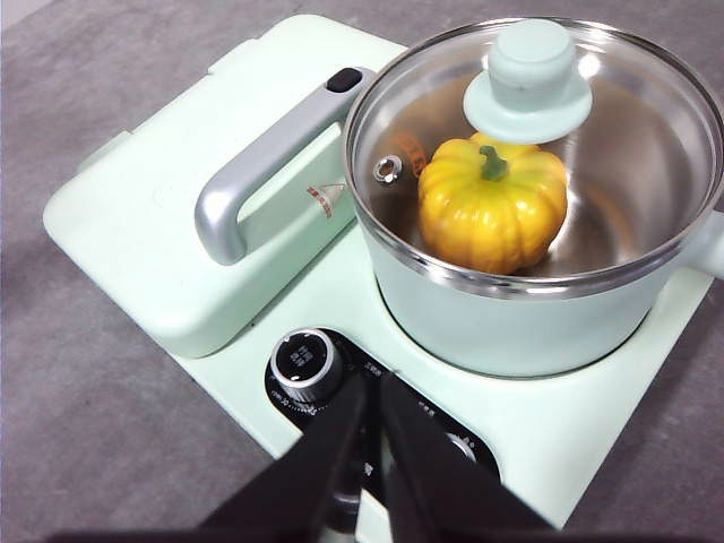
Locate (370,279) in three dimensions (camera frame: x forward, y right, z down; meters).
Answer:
(0.299, 0.000, 0.006)

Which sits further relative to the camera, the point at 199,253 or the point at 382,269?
the point at 199,253

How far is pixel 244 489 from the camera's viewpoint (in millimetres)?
76

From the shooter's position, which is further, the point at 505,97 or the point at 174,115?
the point at 174,115

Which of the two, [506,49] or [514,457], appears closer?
[506,49]

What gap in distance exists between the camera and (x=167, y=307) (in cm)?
27.2

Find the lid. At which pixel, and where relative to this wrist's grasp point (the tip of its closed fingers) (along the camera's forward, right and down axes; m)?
(532, 135), offset (0.077, 0.062, -0.082)

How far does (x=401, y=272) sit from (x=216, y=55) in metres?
0.46

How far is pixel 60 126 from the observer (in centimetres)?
53.6

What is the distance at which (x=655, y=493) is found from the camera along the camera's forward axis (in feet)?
0.87

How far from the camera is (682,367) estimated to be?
0.30m

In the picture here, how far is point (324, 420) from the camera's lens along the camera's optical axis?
0.10m

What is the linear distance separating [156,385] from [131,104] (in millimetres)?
333

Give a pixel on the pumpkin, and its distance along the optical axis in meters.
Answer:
[492,203], 0.255 meters

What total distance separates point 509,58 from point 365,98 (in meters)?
0.07

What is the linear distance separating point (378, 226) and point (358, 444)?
0.399ft

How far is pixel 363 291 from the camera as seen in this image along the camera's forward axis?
0.970 ft

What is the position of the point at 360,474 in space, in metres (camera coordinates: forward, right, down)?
(0.107, -0.002, 0.043)

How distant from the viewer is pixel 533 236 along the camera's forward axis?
25.5 centimetres
